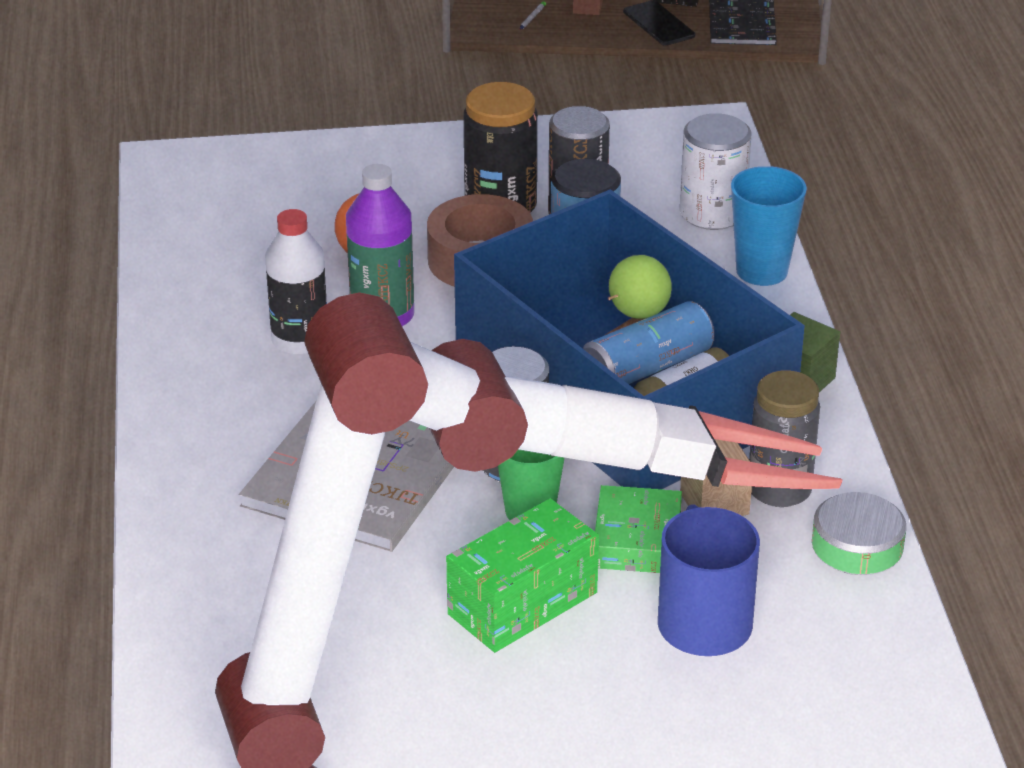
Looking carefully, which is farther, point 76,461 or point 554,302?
point 76,461

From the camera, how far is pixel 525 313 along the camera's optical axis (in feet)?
7.578

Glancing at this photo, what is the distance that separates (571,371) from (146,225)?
61.0 centimetres

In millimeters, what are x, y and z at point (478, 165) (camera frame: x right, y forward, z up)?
(-37, 2601, 239)

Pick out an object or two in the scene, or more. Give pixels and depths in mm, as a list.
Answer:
- box (633, 526): 2193 mm
- can (655, 342): 2325 mm

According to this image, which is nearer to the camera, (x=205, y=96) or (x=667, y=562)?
(x=667, y=562)

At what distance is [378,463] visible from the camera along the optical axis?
2285mm

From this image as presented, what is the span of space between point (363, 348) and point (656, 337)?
72.4cm

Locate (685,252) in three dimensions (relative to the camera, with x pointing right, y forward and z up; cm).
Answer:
(17.5, 239.7, 13.3)

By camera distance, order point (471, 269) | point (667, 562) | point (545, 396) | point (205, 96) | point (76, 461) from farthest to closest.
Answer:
point (205, 96)
point (76, 461)
point (471, 269)
point (667, 562)
point (545, 396)

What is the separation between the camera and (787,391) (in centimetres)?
219.7

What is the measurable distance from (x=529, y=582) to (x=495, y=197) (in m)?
0.639

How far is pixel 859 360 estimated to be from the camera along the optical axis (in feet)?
11.771

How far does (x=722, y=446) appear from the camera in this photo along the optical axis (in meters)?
2.232

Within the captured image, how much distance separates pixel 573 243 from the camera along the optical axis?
2476mm

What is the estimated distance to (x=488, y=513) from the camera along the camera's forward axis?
2.250 m

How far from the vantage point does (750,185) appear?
2540 millimetres

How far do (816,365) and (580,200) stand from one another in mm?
316
